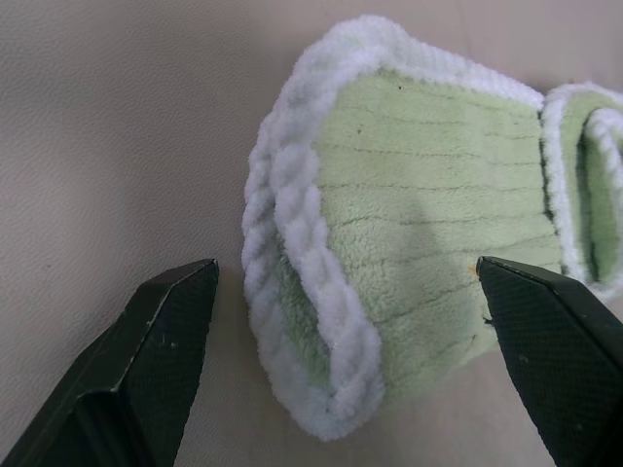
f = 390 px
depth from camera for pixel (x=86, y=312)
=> Roughly 8.2 centimetres.
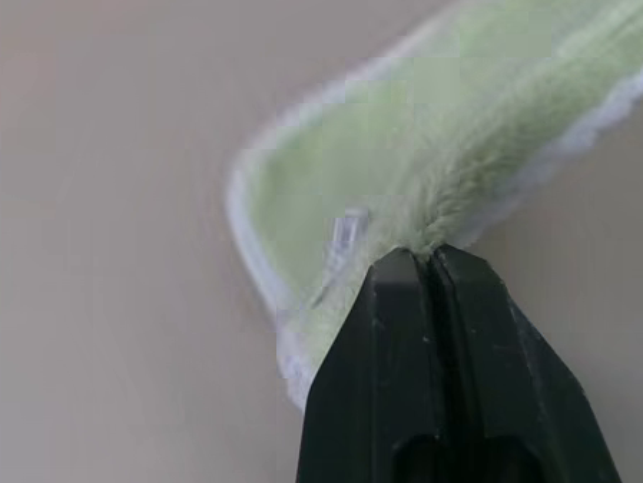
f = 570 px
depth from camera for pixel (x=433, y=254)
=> Roughly 9.0 centimetres.
